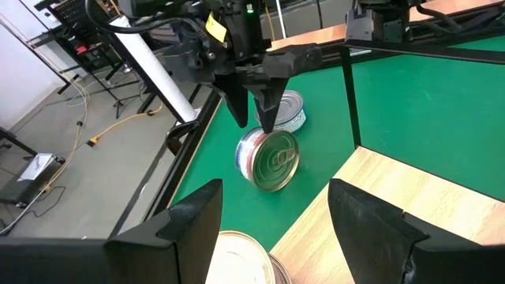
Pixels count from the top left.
Q1. Tell me whether the silver lid at pixel (292,101) sits left of the fingers. Answer in JSON.
A1. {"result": false}

Q2. In this image, how far are the gripper's fingertips from the silver-lidded tin at pixel (289,119) (cm)? Answer in JSON.
A2. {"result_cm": 30}

Q3. How far must I push the gripper forward so the fingertips line up with the silver lid at pixel (292,101) (cm)? Answer in JSON.
A3. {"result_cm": 31}

